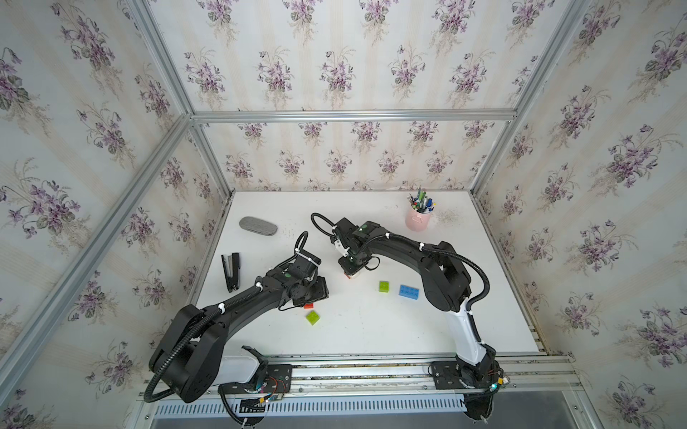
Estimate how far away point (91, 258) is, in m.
0.553
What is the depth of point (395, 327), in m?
0.836
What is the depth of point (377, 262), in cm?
79.0
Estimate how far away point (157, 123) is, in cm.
80.6
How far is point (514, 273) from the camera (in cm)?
101.3
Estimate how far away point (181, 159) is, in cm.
89.8
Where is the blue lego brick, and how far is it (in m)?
(404, 290), 0.897 m
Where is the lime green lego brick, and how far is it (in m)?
(312, 317), 0.840 m
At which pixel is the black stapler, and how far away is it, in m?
(232, 262), 0.955 m
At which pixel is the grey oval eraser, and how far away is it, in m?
(256, 225), 1.046 m
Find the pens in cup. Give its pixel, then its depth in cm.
(421, 204), 105.8 cm
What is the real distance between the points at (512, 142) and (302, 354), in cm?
108.1
